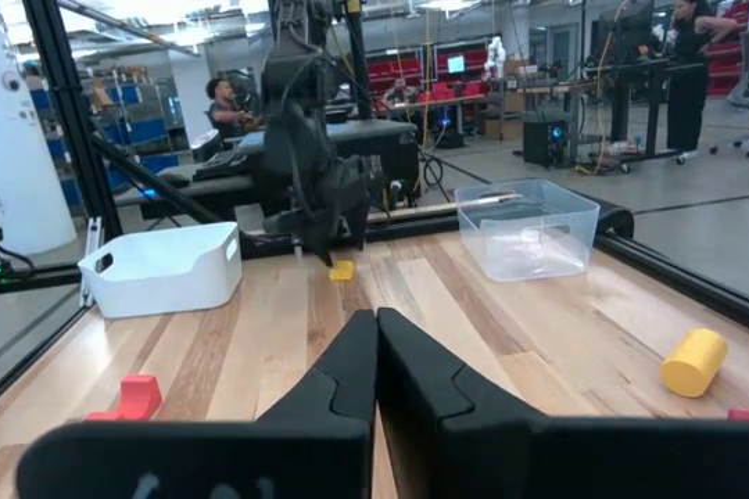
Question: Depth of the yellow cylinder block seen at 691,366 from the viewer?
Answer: Approximately 32.7 cm

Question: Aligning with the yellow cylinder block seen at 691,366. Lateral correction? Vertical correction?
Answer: Right 25.4 cm / down 13.8 cm

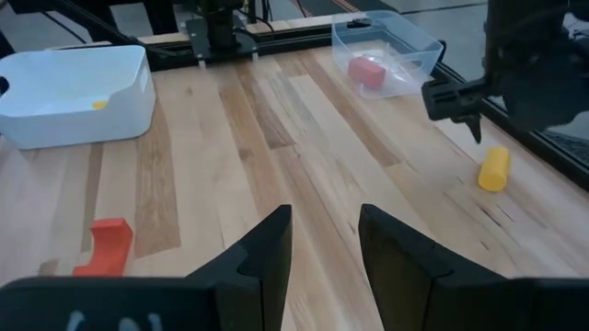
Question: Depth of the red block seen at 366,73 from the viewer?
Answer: Approximately 49.3 cm

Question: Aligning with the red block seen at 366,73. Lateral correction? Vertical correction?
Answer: Right 10.1 cm / up 3.1 cm

